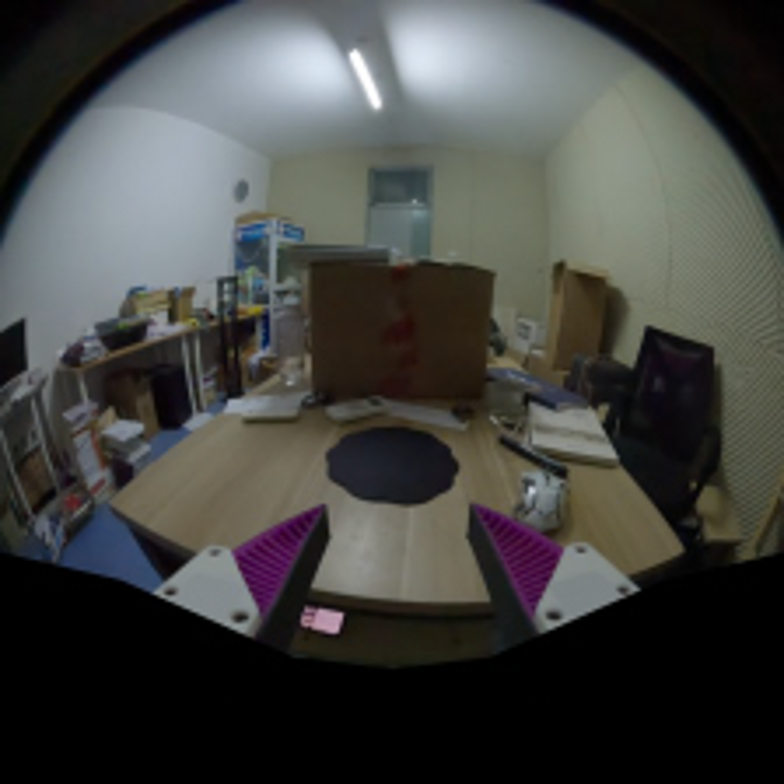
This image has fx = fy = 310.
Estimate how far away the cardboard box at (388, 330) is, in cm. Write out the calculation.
Actual size ≈ 39.6 cm
Edge pixels: (313, 330), (488, 330)
Size in the image = 488 − 313 = 175 px
Distance from the camera = focal length × actual size ÷ size in the image = 310 × 39.6 ÷ 175 = 70.1 cm
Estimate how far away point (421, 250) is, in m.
3.640
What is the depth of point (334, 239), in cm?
372.1
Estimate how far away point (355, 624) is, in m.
0.238
